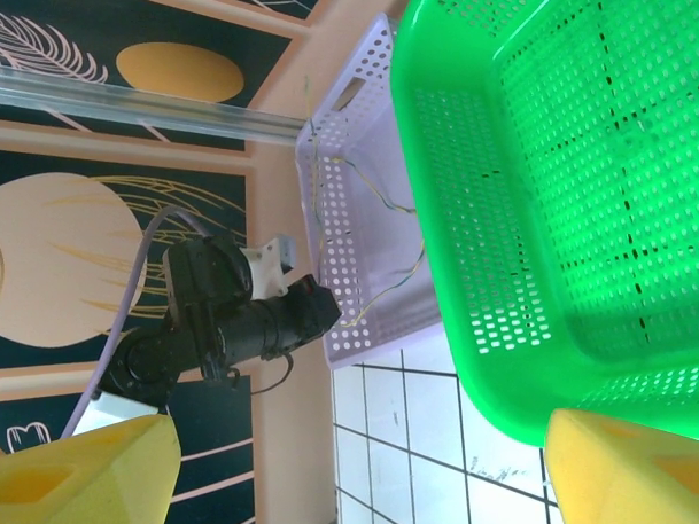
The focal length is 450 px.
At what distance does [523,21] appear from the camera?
399 millimetres

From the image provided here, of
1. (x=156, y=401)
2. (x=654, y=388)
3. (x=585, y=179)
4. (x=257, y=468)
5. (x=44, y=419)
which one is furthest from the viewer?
(x=257, y=468)

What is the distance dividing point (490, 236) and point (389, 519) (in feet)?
1.395

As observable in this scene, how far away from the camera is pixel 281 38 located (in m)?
0.603

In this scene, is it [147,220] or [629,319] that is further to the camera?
[147,220]

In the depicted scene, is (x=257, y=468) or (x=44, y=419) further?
(x=257, y=468)

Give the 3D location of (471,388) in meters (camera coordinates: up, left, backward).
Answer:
(-0.093, -0.089, -0.331)

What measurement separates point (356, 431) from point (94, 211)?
0.519m

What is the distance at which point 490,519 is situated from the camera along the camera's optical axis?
0.439 meters

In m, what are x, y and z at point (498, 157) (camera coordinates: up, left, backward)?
(0.095, -0.135, -0.411)

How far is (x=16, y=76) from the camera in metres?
0.639

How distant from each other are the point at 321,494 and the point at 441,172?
64.5 cm

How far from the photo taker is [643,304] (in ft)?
1.035

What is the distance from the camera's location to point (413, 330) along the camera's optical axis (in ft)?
1.797

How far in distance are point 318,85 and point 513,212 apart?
45.1cm

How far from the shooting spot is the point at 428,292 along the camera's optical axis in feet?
1.717

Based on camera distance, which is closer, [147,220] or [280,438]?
[147,220]

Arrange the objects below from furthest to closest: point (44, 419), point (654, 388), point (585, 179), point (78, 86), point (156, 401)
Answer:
point (78, 86), point (44, 419), point (156, 401), point (585, 179), point (654, 388)

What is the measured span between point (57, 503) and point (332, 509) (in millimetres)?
842

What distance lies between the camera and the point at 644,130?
0.315 meters

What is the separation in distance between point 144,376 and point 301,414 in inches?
18.27

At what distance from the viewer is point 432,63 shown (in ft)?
1.371

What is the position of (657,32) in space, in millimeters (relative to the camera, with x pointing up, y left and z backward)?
(157, -211, -309)
